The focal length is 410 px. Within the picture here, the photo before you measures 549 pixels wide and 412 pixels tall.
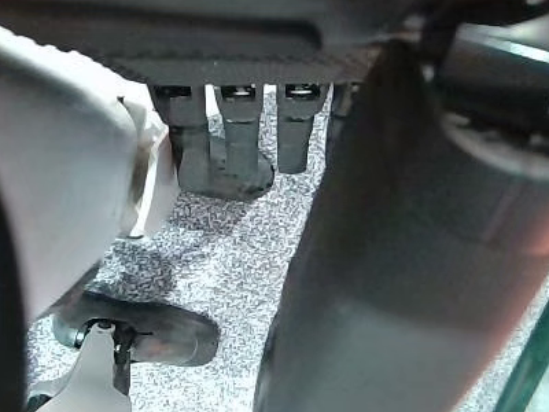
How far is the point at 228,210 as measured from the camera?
0.51 metres

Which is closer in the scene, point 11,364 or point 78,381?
point 11,364

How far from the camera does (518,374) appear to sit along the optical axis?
0.592 ft

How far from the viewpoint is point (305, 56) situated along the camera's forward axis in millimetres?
65

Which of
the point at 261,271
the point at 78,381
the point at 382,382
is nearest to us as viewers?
the point at 382,382

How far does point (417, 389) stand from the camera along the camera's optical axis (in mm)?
73

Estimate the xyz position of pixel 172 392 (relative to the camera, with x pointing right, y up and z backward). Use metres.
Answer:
(-0.133, -0.243, -0.548)

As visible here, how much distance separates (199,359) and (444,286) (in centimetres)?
50.7

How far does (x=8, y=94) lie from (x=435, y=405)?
0.10 metres

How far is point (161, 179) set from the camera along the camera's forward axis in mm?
164

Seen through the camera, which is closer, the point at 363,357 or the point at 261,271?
the point at 363,357

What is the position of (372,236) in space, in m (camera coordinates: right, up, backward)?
(0.014, -0.005, -0.061)

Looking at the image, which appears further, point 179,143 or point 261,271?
point 261,271

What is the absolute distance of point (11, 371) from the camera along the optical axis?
0.09m

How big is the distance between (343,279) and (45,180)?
6.8cm

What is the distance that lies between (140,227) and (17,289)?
8.2 centimetres

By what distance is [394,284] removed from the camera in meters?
0.06

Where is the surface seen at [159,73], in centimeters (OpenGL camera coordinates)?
(-2.2, 2.5, -7.8)

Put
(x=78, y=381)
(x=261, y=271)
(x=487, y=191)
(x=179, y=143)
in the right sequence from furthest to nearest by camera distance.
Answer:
(x=261, y=271), (x=78, y=381), (x=179, y=143), (x=487, y=191)

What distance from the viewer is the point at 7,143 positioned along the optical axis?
7.8 cm

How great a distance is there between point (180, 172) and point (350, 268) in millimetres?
120

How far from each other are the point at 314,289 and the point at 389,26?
42 millimetres

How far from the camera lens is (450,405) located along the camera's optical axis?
0.248ft
